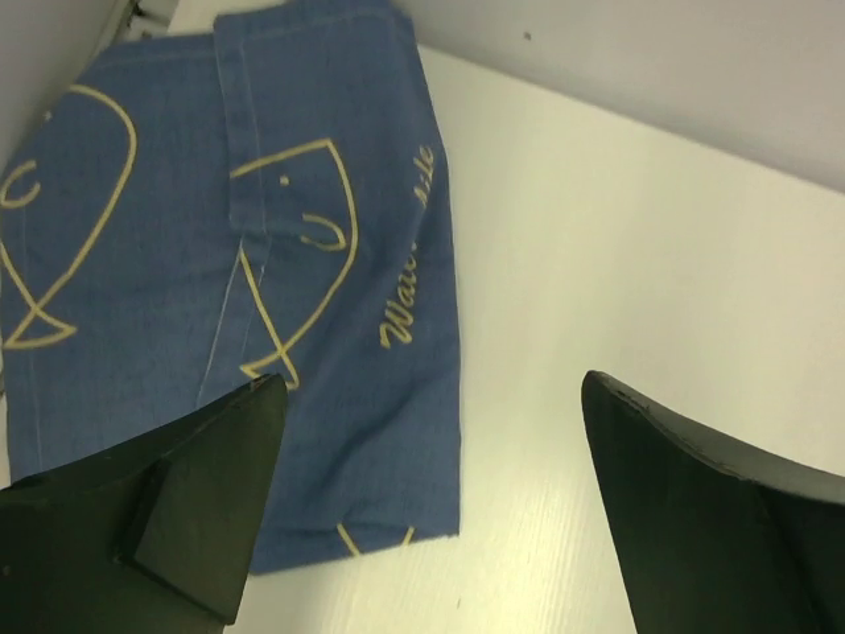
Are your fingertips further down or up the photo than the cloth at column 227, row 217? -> down
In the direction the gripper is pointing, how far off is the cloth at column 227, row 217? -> 9.4 inches
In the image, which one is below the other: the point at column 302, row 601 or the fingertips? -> the point at column 302, row 601
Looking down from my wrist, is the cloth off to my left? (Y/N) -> Y
